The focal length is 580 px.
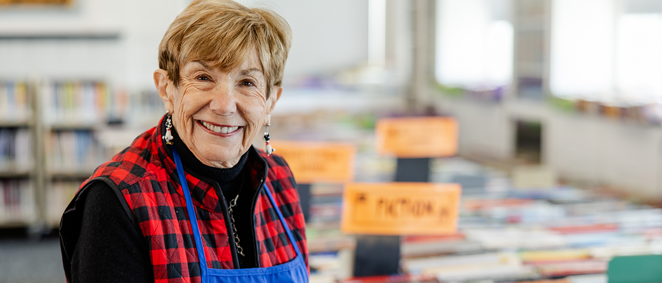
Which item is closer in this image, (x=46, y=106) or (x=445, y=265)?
(x=445, y=265)

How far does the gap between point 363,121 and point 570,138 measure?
5.98ft

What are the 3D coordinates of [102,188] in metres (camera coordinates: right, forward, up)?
(-0.36, 0.92, -0.07)

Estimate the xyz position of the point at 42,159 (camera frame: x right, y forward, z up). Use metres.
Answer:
(-2.24, 4.50, -0.14)

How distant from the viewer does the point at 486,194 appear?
3006mm

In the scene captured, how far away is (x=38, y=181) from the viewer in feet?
14.7

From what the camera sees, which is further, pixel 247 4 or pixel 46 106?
pixel 46 106

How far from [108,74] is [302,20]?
317 centimetres

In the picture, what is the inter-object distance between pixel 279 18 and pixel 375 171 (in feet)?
8.22

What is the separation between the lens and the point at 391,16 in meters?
6.92

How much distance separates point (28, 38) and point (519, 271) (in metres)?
4.08

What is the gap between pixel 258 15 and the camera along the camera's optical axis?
104 cm

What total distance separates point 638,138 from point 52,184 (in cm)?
413

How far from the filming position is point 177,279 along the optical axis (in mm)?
946

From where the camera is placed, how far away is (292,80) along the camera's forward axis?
6.77 meters

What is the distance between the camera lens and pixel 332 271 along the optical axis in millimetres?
1956

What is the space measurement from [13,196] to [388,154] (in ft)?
10.2

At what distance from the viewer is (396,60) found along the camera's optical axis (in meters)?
6.80

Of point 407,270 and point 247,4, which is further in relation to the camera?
point 407,270

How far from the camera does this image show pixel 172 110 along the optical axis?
1.06 metres

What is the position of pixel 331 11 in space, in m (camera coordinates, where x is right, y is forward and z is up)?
(0.00, 7.26, 1.63)

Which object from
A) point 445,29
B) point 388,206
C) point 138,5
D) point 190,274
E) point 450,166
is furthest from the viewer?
point 445,29

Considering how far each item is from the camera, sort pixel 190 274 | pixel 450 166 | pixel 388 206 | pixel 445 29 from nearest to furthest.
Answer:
pixel 190 274, pixel 388 206, pixel 450 166, pixel 445 29
